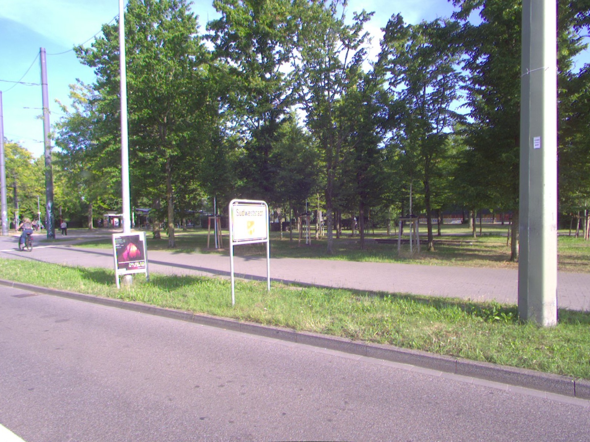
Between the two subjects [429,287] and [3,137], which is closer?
[429,287]

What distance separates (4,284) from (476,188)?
12967 millimetres

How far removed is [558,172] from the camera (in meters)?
4.42

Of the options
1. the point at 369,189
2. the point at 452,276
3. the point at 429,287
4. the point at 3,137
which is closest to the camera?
the point at 429,287

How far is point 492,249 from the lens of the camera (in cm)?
1480

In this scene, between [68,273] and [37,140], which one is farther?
[37,140]

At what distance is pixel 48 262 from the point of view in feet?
42.0

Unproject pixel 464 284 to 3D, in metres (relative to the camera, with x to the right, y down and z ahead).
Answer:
(3.39, 1.23, 7.10)

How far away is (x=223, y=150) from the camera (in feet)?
53.7

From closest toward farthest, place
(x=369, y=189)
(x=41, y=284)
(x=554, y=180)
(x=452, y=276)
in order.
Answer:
(x=554, y=180), (x=452, y=276), (x=41, y=284), (x=369, y=189)

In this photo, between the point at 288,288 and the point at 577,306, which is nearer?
the point at 577,306

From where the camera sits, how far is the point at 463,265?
378 inches

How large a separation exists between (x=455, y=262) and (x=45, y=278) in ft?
36.6

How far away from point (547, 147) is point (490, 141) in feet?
17.2

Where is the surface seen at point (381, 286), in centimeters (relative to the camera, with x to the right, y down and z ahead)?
(175, 127, 725)

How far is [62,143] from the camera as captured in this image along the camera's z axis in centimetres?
2171

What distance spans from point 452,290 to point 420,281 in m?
0.86

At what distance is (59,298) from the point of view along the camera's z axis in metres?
8.15

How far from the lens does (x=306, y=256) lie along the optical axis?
41.3ft

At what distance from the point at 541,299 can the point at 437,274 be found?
12.6 feet

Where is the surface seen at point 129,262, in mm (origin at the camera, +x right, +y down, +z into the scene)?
(-3754, 899, 8362)

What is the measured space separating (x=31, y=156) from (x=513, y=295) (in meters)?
52.6

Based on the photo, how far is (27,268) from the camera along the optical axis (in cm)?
1187
